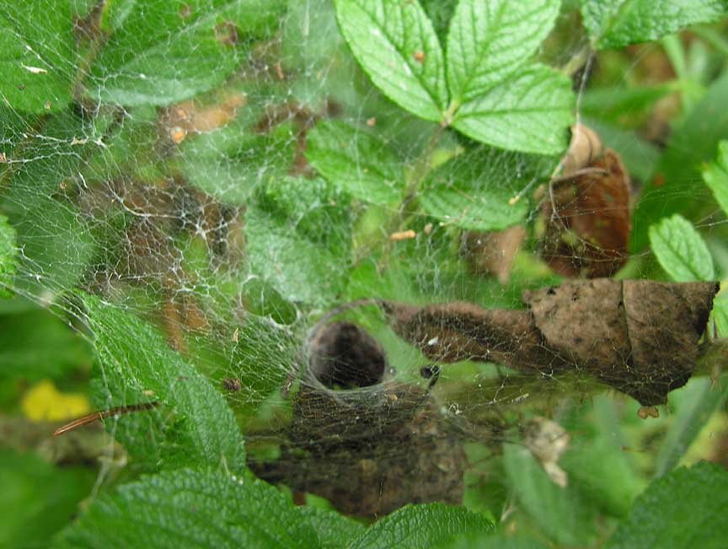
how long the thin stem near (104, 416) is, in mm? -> That's around 20mm.
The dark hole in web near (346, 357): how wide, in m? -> Looks like 0.016m.
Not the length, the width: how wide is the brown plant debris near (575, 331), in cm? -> I'd estimate 1.6cm.
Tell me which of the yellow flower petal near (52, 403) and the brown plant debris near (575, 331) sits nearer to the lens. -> The brown plant debris is closer.
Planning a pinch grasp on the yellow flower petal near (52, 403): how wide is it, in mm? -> Around 11mm across.
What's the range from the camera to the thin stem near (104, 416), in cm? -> Maybe 15.8cm.
